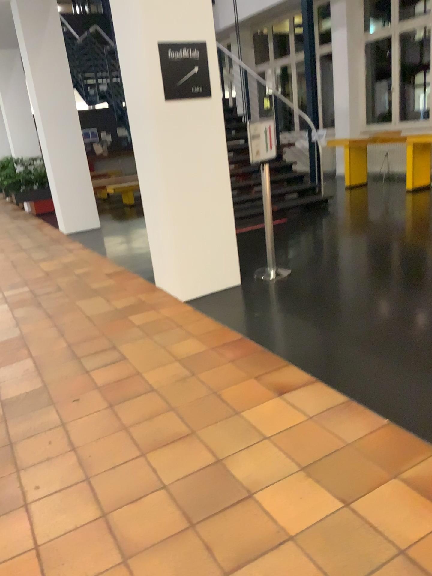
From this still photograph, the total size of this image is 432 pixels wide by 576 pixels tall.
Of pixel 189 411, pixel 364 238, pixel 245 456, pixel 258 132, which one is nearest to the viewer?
pixel 245 456

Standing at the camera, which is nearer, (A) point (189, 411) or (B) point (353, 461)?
(B) point (353, 461)

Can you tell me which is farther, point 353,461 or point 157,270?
point 157,270

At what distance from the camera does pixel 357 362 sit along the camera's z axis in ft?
8.82

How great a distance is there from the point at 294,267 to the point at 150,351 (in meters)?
1.58

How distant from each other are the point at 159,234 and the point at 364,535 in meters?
2.95

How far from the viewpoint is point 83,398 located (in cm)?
266

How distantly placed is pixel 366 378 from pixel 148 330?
1.59m

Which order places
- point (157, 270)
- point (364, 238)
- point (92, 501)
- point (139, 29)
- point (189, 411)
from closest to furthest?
point (92, 501), point (189, 411), point (139, 29), point (157, 270), point (364, 238)

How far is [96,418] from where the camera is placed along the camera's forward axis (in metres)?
2.45

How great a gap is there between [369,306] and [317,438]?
1.50 m

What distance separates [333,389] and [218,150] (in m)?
2.19

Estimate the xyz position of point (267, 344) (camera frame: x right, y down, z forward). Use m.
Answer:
(0.34, 0.40, 3.06)

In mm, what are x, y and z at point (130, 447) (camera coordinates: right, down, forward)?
(-387, 761, 2182)

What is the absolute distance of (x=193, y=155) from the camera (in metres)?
3.78

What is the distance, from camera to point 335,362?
273cm

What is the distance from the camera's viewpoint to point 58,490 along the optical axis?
196 centimetres

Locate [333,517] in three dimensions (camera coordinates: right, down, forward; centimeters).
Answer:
(41, 83, 167)

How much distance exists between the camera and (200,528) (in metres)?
1.67

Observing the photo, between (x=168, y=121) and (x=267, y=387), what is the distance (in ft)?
7.08

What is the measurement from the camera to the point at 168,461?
6.78 feet

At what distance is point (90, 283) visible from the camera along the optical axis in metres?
4.70
